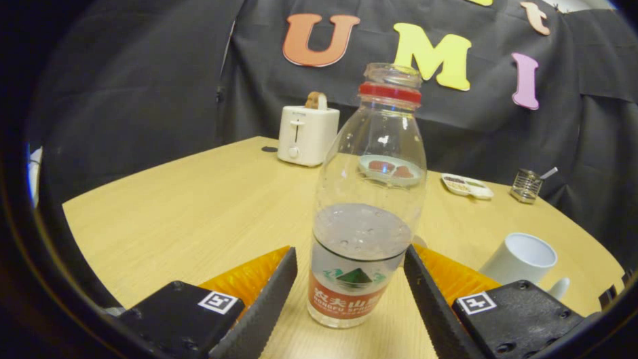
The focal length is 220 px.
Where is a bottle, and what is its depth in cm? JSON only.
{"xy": [370, 193], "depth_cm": 10.1}
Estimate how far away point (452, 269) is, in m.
0.104
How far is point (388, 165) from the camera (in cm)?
9.8
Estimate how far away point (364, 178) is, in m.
0.100
